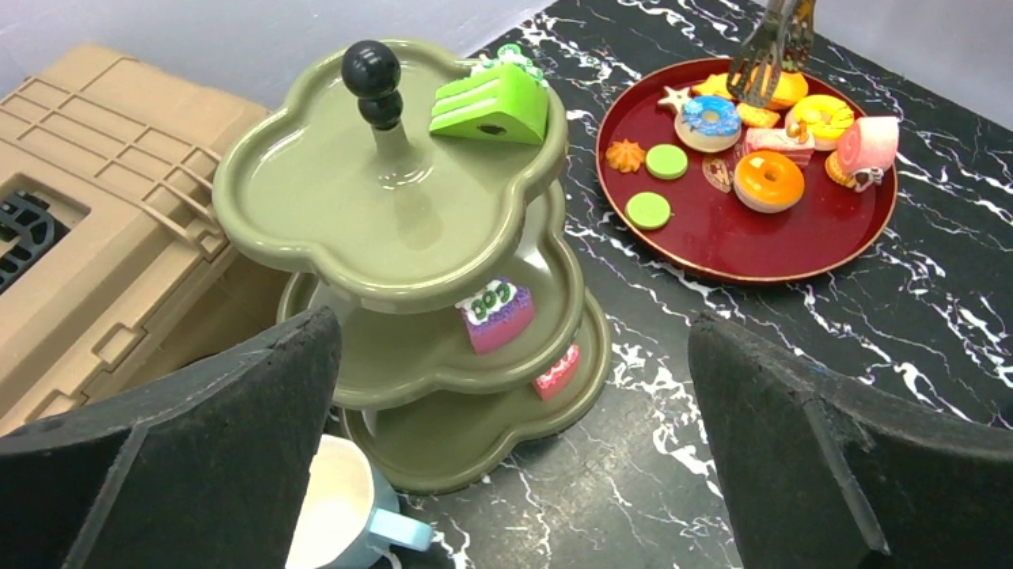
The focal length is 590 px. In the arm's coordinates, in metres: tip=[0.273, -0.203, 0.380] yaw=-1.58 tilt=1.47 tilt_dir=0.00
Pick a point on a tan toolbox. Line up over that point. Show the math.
Tan toolbox: pixel (110, 291)
Where the gripper would land: (540, 536)
Error right in the picture ~ -0.265 m
Error up in the picture ~ 0.113 m
Picture right, in the arm's axes = (cos(yaw), sin(yaw)) = (cos(-1.58), sin(-1.58)) = (-0.009, -1.000)
Picture up, in the arm's axes = (-sin(yaw), cos(yaw)) = (1.000, -0.009)
Move = error right * picture right + error up * picture up = -0.265 * (-0.009, -1.000) + 0.113 * (1.000, -0.009) = (0.115, 0.264) m
New position = tip + move = (0.273, -0.203) + (0.115, 0.264) = (0.388, 0.061) m
Distance to move = sqrt(0.115**2 + 0.264**2) = 0.288 m
Lined up already (within 0.02 m)? 0.288 >= 0.02, so no
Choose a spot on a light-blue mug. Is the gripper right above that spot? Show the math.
Light-blue mug: pixel (351, 524)
Where the gripper would land: (540, 536)
Error right in the picture ~ -0.118 m
Error up in the picture ~ -0.008 m, after correcting for the viewing angle (in raw pixels, the point is above the landing spot)
Picture right, in the arm's axes = (cos(yaw), sin(yaw)) = (cos(-1.58), sin(-1.58)) = (-0.009, -1.000)
Picture up, in the arm's axes = (-sin(yaw), cos(yaw)) = (1.000, -0.009)
Move = error right * picture right + error up * picture up = -0.118 * (-0.009, -1.000) + (-0.008) * (1.000, -0.009) = (-0.007, 0.118) m
New position = tip + move = (0.273, -0.203) + (-0.007, 0.118) = (0.266, -0.085) m
Distance to move = sqrt((-0.007)**2 + 0.118**2) = 0.118 m
Lined up (within 0.02 m)? 0.118 >= 0.02, so no
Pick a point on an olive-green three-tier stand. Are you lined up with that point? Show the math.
Olive-green three-tier stand: pixel (402, 215)
Where the gripper would land: (540, 536)
Error right in the picture ~ -0.070 m
Error up in the picture ~ 0.127 m
Picture right, in the arm's axes = (cos(yaw), sin(yaw)) = (cos(-1.58), sin(-1.58)) = (-0.009, -1.000)
Picture up, in the arm's axes = (-sin(yaw), cos(yaw)) = (1.000, -0.009)
Move = error right * picture right + error up * picture up = -0.070 * (-0.009, -1.000) + 0.127 * (1.000, -0.009) = (0.128, 0.069) m
New position = tip + move = (0.273, -0.203) + (0.128, 0.069) = (0.401, -0.134) m
Distance to move = sqrt(0.128**2 + 0.069**2) = 0.145 m
Lined up (within 0.02 m)? 0.145 >= 0.02, so no
